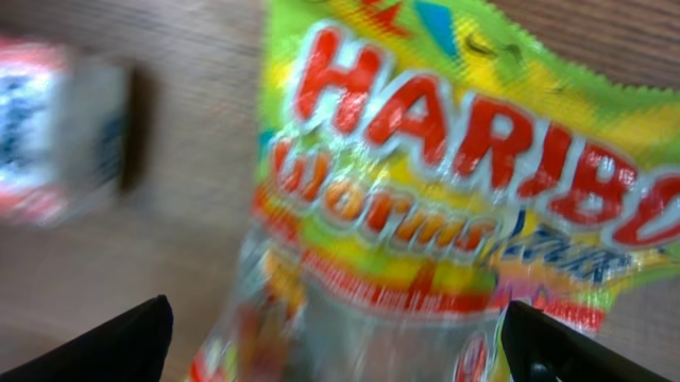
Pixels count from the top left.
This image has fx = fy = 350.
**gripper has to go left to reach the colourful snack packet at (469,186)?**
No

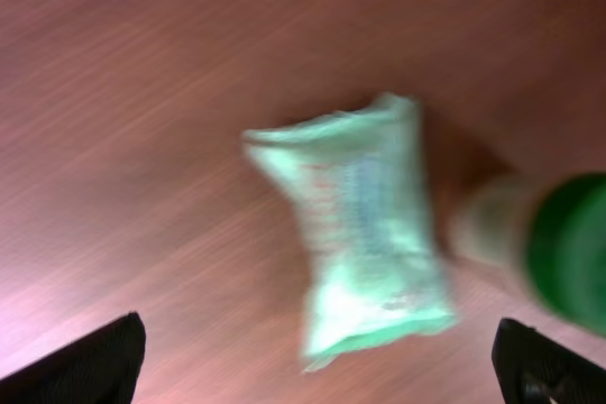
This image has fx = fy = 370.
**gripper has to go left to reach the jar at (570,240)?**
No

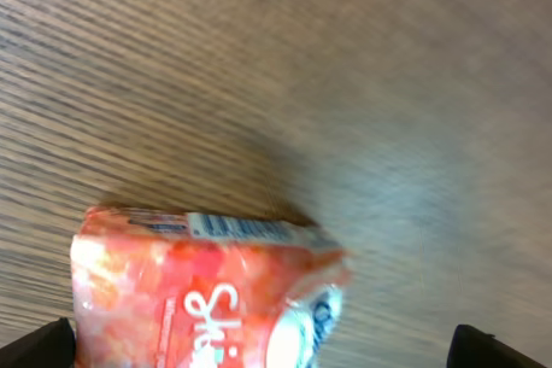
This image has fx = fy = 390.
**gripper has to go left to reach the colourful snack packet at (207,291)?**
Yes

